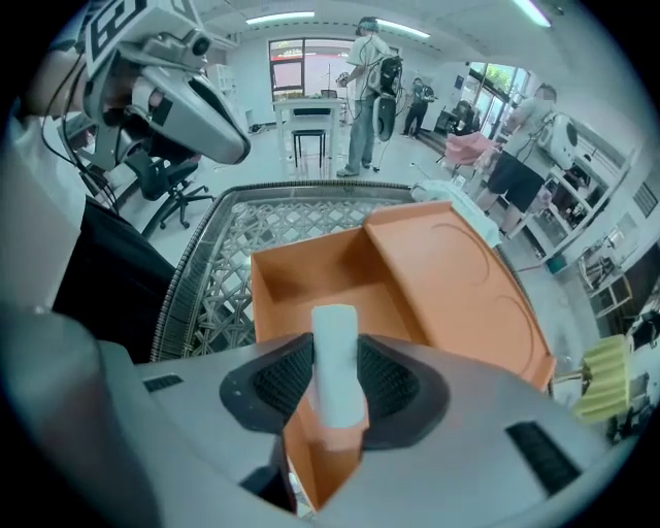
**Which lies at the greater depth: point (350, 226) or point (311, 147)?**
point (311, 147)

**Would the open orange cardboard box seen at (309, 272) be more than 11 centimeters from the camera in this shot?**
yep

**Where in the image can you see the white oblong block?**
(334, 351)

